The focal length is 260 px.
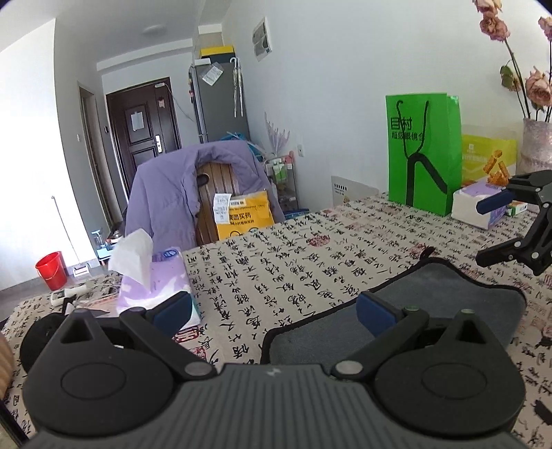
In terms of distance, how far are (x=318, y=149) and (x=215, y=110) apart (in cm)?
164.3

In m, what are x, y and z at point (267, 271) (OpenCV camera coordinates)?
(-0.012, 0.067, 0.413)

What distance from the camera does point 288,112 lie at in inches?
74.00

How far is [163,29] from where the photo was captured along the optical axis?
2668mm

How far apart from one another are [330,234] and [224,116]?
2697mm

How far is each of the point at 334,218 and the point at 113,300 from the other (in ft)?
1.564

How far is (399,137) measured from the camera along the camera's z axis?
536 millimetres

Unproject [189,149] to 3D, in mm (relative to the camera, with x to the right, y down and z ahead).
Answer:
(-306, -290, 858)

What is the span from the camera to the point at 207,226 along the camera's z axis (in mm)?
920

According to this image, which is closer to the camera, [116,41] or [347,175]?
[347,175]

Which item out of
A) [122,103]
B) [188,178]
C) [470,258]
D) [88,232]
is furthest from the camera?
[122,103]

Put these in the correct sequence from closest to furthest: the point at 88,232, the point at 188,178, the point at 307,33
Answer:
the point at 188,178 < the point at 307,33 < the point at 88,232

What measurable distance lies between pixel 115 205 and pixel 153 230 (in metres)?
3.385

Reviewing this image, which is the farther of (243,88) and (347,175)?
(243,88)

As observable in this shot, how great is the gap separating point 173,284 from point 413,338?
11.06 inches

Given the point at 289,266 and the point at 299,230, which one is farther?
the point at 299,230

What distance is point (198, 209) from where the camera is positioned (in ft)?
2.782

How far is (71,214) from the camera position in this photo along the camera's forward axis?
1979mm

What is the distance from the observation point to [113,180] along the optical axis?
138.68 inches

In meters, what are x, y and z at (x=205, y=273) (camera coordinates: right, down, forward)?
(-0.120, 0.076, 0.436)

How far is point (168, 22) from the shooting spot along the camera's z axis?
248.0cm

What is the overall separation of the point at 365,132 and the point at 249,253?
1013mm

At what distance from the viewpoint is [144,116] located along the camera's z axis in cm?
383.5
